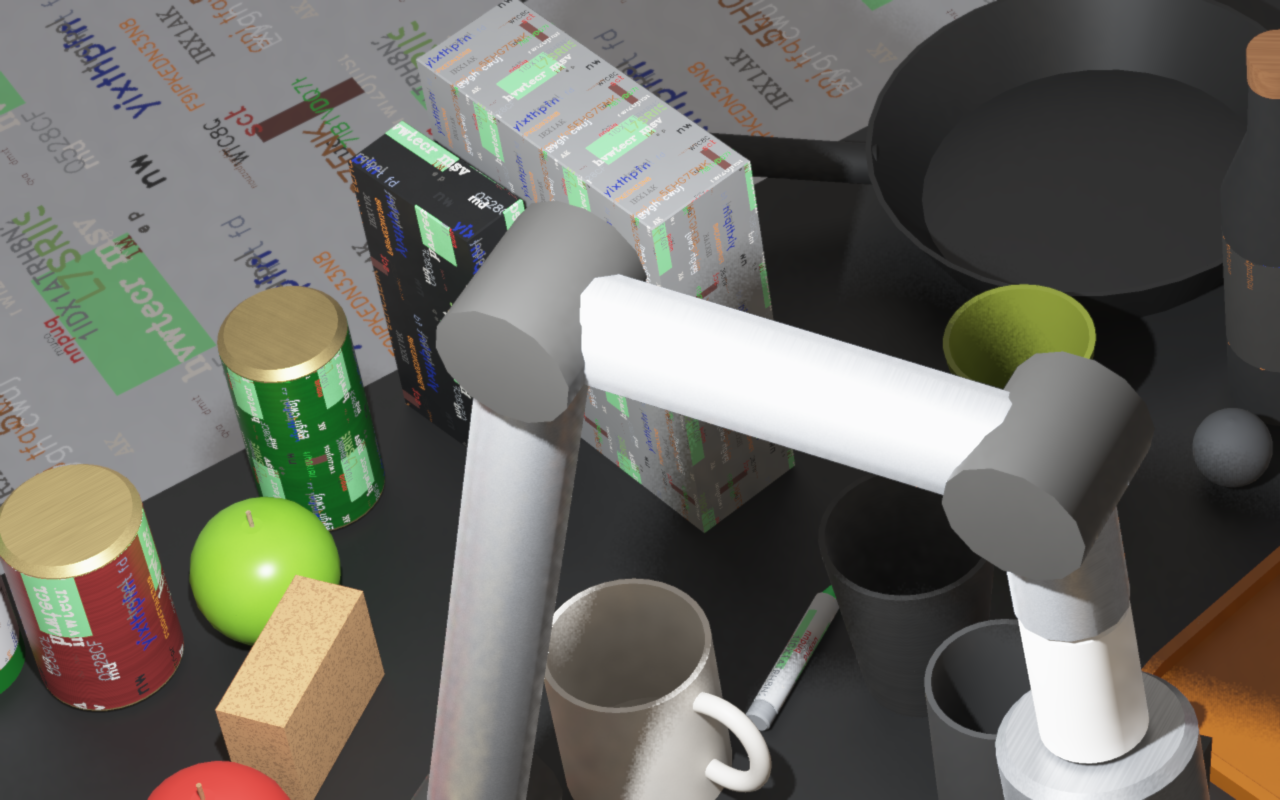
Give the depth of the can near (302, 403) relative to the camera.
About 7.3 feet.

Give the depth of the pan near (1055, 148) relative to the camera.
About 7.9 feet.

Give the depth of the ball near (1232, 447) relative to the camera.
About 7.2 feet.

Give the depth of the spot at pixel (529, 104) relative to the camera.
About 7.1 feet.

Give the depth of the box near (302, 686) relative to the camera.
About 7.0 feet.

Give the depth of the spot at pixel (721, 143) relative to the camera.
About 7.0 feet.

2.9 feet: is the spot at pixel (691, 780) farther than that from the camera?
Yep.

